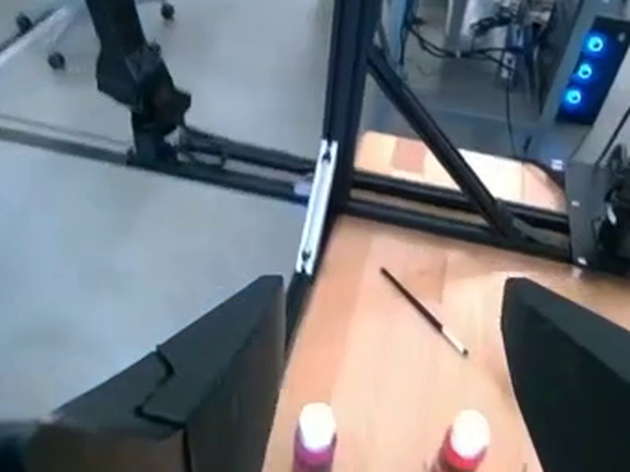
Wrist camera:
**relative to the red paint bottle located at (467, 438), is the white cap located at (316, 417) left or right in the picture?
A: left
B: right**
A

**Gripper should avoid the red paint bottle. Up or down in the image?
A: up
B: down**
A

